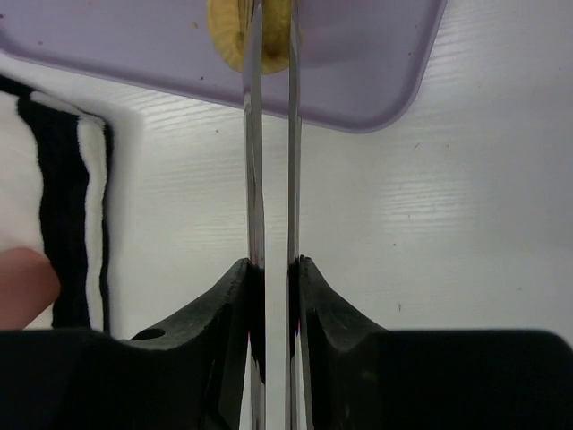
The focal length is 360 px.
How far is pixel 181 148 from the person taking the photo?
0.859 ft

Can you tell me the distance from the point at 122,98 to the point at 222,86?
80mm

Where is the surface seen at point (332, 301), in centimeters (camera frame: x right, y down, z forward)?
(1.2, 2.2, 9.4)

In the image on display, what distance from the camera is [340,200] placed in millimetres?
251

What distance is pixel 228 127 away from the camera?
248 mm

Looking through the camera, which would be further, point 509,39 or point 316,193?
point 316,193

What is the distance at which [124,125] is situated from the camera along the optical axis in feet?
0.87

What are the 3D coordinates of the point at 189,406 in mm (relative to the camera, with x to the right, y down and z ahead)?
(-17, 33, 62)

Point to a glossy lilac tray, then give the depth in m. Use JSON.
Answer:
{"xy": [358, 62], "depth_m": 0.214}

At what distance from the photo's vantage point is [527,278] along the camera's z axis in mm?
245

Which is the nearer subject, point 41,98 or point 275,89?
point 275,89

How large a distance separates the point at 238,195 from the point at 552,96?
20.8cm

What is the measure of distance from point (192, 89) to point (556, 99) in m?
0.23

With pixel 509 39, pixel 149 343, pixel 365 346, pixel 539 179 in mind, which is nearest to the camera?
pixel 365 346

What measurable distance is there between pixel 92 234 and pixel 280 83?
0.616 ft

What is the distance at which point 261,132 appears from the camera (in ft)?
0.78

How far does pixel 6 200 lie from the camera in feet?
1.02

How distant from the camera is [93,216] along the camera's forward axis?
0.27 m
